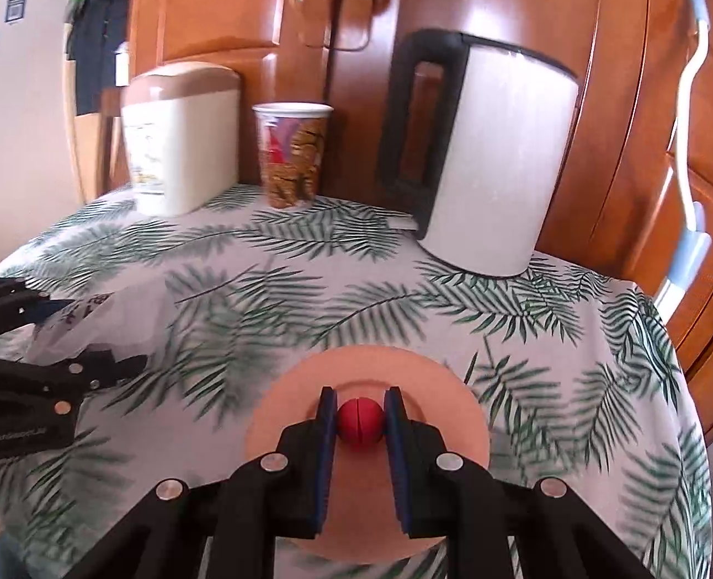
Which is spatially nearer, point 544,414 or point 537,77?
point 544,414

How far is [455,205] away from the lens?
1.008 ft

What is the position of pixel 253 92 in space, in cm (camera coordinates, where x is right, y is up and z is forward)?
(-14.2, 27.8, 40.4)

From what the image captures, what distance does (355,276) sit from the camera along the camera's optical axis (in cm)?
30.4

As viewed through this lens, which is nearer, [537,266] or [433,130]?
[433,130]

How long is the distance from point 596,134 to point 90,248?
628 millimetres

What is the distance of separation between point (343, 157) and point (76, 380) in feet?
1.31

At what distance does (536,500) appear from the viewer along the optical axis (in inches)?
2.30

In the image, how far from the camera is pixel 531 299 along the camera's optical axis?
306 mm

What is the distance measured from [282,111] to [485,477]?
0.36m

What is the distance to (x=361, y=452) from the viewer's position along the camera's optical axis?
0.356ft

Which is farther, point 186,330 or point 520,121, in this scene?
point 520,121

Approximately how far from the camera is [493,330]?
26.1 cm

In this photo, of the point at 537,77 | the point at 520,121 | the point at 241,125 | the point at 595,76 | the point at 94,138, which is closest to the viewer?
the point at 537,77

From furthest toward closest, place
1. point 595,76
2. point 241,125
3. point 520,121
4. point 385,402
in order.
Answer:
1. point 241,125
2. point 595,76
3. point 520,121
4. point 385,402

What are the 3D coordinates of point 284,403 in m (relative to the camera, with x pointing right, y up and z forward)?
(-0.028, -0.045, 0.127)

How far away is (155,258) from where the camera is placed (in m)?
0.30

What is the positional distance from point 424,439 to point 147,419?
0.541ft

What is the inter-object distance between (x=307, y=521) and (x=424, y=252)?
0.32 metres

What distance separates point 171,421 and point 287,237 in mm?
229

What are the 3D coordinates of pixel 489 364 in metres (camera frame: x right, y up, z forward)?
(0.097, -0.053, 0.230)

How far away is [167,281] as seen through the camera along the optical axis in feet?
0.89

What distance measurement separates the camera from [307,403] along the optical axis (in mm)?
125
